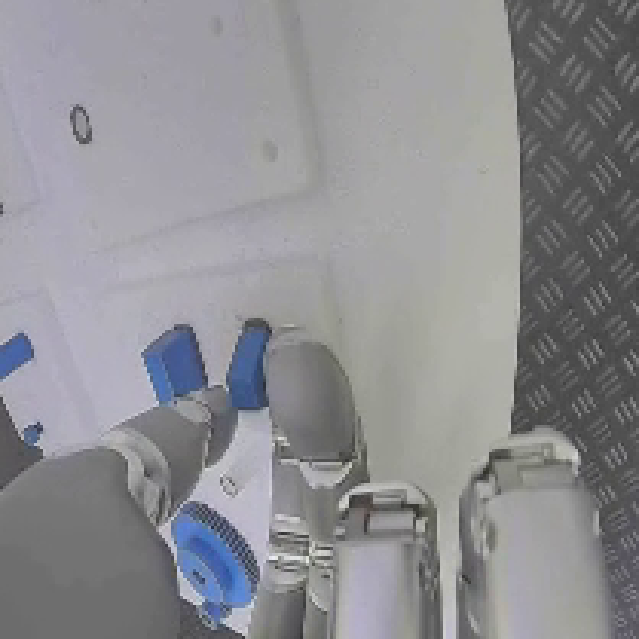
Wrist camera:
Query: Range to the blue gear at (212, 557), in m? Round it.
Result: Approximately 0.19 metres
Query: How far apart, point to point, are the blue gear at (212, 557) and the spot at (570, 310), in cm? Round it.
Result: Approximately 18 centimetres
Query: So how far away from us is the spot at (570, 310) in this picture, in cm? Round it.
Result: Approximately 10 centimetres
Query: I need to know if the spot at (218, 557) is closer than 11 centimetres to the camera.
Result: No
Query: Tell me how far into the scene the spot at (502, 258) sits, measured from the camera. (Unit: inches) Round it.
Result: Approximately 4 inches
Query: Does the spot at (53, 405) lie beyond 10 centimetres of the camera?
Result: Yes
